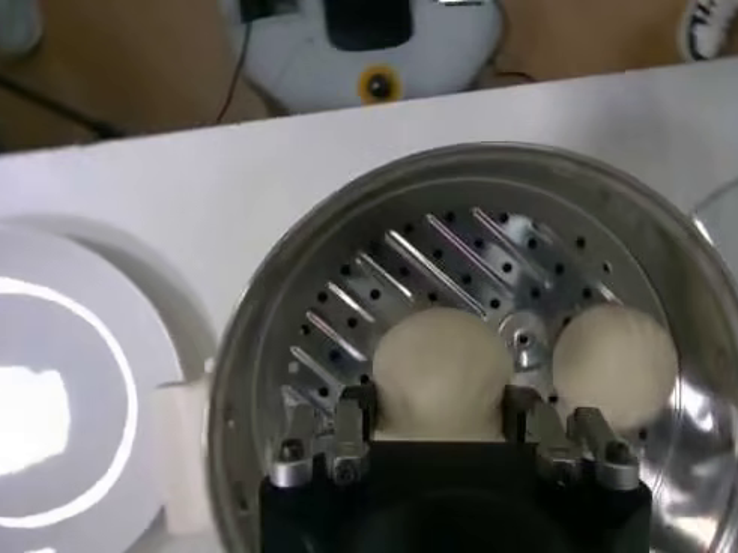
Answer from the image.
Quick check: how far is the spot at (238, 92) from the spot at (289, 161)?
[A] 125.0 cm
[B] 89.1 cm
[B]
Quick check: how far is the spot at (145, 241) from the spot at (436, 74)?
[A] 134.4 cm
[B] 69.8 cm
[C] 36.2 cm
[B]
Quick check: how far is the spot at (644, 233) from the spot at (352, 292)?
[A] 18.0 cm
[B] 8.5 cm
[A]
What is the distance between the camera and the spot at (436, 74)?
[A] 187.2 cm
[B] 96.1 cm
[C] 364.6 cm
[B]
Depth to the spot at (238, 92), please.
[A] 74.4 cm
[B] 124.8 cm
[B]
